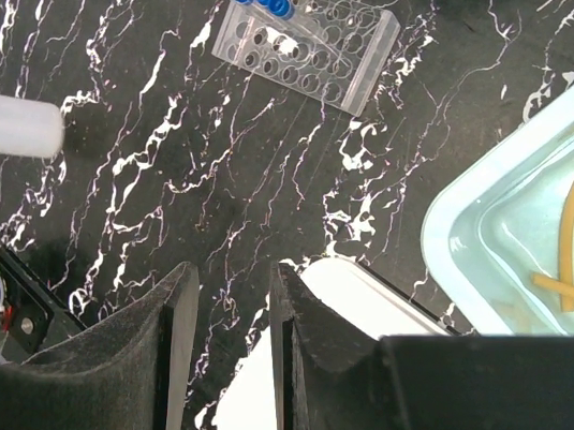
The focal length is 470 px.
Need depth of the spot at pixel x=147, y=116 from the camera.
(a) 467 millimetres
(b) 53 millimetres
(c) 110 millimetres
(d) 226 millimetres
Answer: (a) 467 millimetres
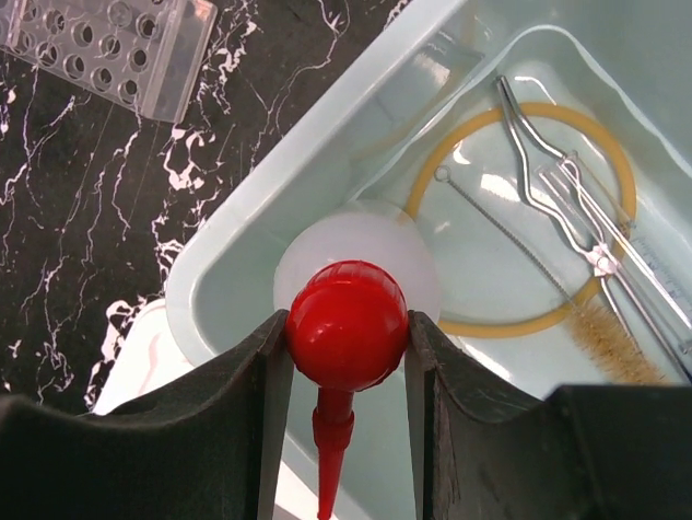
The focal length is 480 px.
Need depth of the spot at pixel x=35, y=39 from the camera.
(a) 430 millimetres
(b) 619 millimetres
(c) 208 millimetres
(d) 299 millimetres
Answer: (d) 299 millimetres
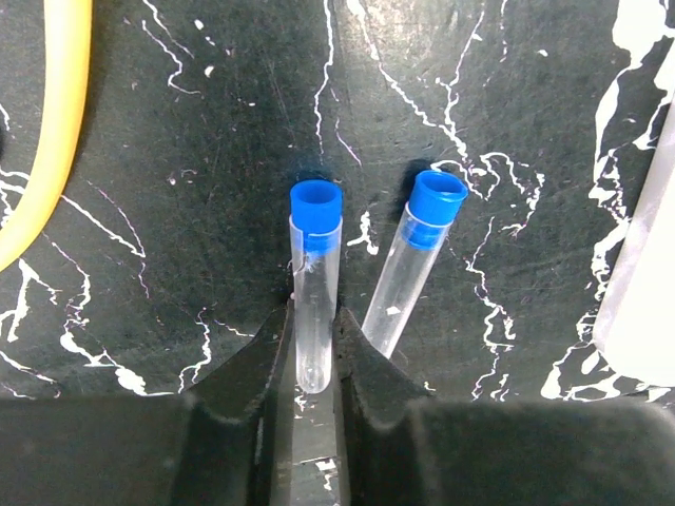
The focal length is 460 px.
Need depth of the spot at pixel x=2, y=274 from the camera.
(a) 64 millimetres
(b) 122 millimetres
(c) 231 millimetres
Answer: (b) 122 millimetres
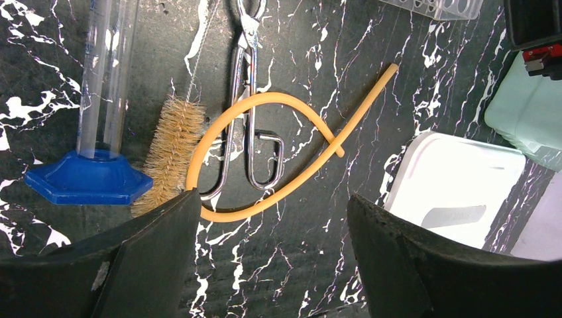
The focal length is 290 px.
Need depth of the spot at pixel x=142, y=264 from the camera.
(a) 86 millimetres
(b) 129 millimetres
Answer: (a) 86 millimetres
